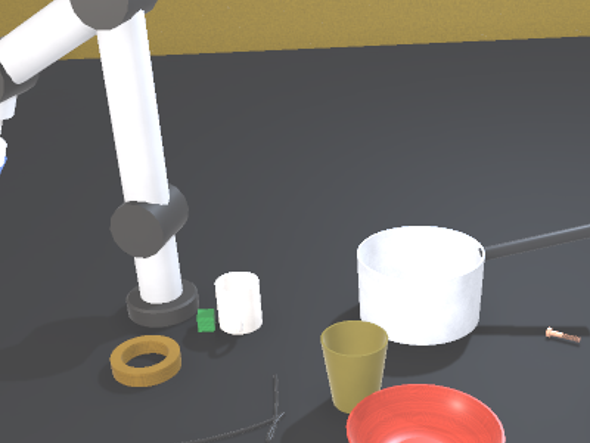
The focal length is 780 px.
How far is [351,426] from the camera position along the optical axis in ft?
3.26

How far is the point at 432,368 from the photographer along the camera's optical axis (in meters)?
1.18

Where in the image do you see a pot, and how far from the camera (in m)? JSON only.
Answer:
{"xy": [434, 259], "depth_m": 1.378}

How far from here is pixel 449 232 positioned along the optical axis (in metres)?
1.34

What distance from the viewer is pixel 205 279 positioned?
1.47 m

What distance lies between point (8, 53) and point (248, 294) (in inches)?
21.29

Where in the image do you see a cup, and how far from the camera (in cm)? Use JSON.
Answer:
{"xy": [354, 371], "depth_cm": 104.1}

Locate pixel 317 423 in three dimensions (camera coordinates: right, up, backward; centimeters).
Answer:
(3.2, -27.7, -106.9)

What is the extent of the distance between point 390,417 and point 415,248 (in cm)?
40.5

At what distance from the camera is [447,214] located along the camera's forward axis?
5.514 feet

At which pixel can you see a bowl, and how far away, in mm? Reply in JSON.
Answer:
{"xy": [425, 436], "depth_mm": 1028}

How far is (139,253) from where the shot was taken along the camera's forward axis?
1.27m

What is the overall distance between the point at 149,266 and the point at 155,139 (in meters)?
0.22

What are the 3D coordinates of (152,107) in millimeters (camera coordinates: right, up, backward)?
(-220, 177, -1212)

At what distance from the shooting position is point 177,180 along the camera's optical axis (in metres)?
1.97

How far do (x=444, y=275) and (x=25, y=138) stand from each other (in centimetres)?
154.1

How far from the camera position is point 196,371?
119.7cm
